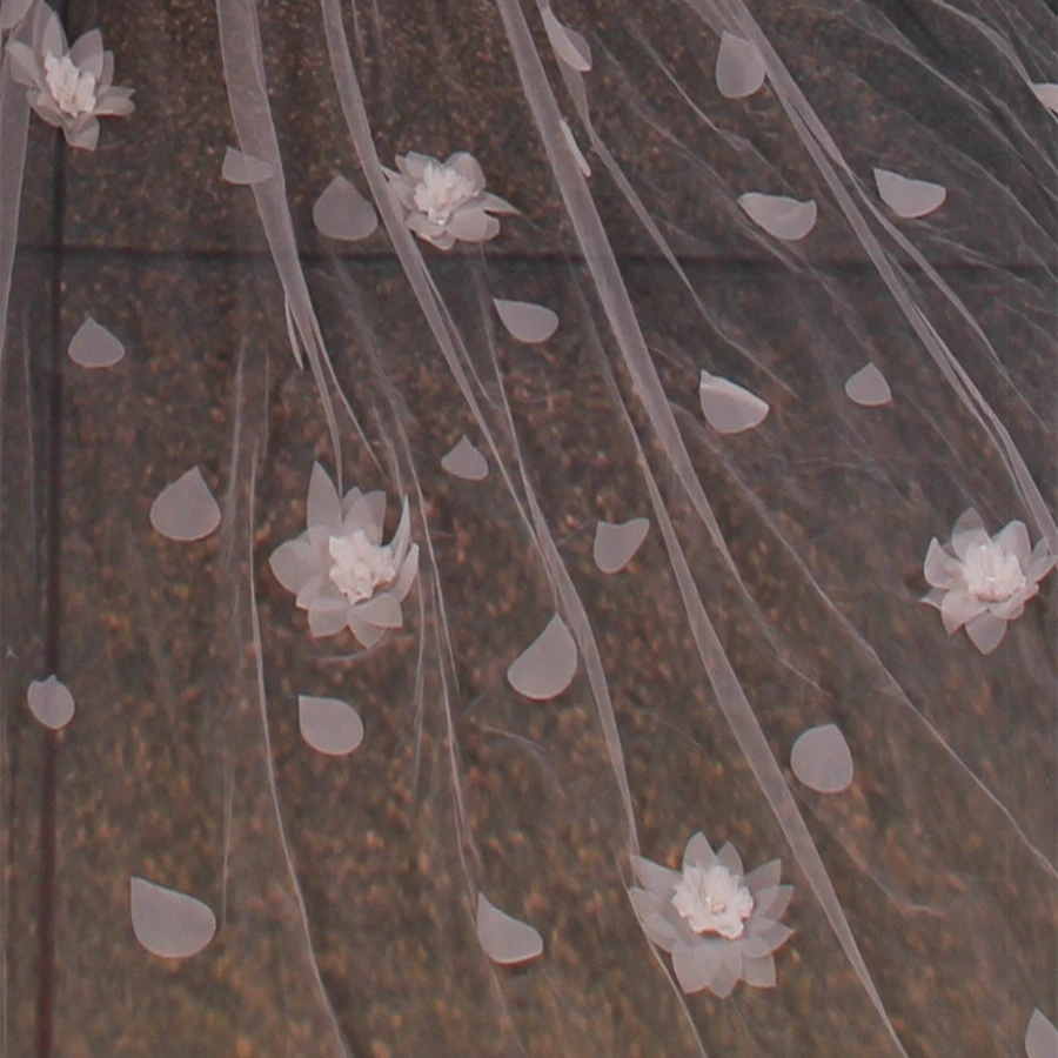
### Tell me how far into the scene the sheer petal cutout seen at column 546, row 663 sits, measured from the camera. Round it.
0.82 m

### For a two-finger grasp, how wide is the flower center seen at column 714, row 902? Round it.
0.03 m

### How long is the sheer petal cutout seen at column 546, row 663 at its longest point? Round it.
0.04 m

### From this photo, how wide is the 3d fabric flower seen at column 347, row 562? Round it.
0.07 m

